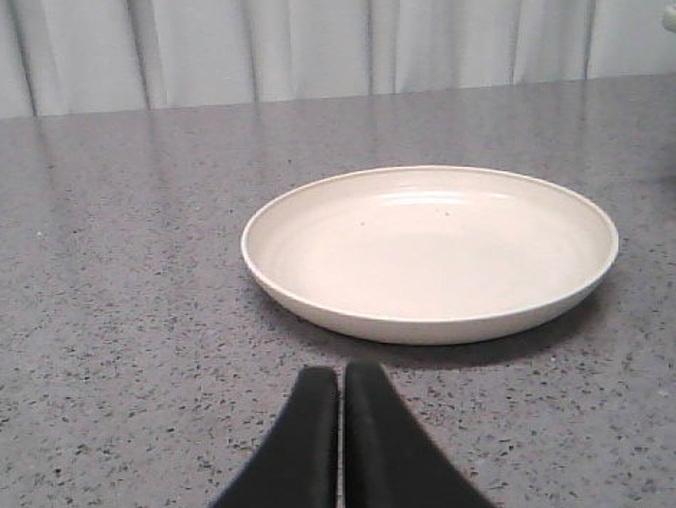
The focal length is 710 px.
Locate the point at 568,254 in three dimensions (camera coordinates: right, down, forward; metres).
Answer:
(0.123, 0.000, 0.381)

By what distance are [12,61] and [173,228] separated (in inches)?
16.58

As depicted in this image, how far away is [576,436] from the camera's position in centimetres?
27.1

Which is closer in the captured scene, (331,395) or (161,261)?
(331,395)

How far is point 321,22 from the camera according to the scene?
75.8 centimetres

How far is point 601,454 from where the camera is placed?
0.262 m

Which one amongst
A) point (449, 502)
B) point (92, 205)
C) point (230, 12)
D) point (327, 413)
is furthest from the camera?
point (230, 12)

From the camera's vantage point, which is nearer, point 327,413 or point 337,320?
point 327,413

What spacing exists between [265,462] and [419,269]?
1.003 ft

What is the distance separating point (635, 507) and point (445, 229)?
0.708 feet

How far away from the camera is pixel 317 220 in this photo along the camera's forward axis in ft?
1.430

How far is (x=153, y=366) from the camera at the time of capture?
1.087ft

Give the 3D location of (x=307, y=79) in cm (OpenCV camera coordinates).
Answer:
(-3.5, -19.4, 78.7)

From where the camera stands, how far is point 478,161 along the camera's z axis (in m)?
0.562

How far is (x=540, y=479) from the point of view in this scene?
0.253 m

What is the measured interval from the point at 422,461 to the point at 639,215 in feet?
1.343

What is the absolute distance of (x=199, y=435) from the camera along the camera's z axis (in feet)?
0.936

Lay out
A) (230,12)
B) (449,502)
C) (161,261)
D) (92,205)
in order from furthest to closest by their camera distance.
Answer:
(230,12), (92,205), (161,261), (449,502)

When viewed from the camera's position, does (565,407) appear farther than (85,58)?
No

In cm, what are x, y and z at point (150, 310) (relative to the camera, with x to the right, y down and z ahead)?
(-10.0, 3.0, 37.9)

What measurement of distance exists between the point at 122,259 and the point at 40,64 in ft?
1.454

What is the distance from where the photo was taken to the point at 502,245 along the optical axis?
406 millimetres

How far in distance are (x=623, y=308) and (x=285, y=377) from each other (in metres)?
0.169
